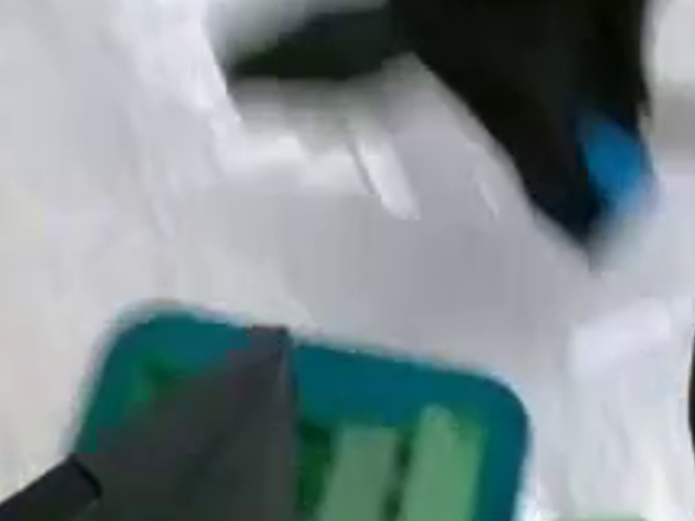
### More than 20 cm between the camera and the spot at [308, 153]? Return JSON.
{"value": true}

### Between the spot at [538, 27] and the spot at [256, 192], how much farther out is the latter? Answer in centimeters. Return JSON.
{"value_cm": 14.7}

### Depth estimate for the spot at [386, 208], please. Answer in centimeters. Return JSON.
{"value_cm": 40.8}

